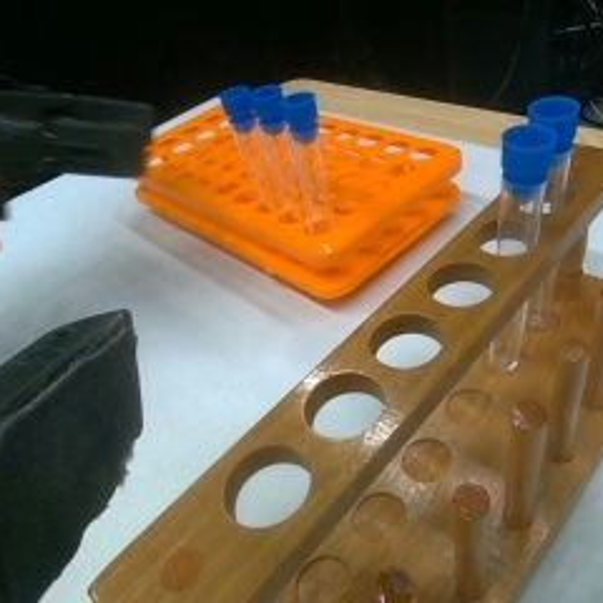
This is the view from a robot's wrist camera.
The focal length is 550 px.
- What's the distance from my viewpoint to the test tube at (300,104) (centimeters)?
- 24.4 cm.
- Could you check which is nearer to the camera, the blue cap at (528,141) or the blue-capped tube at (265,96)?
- The blue cap.
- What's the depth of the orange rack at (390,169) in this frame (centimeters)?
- 33.2 cm.
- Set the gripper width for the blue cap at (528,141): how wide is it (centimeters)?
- 1.4 cm.
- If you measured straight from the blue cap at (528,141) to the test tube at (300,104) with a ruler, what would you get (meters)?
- 0.112 m.
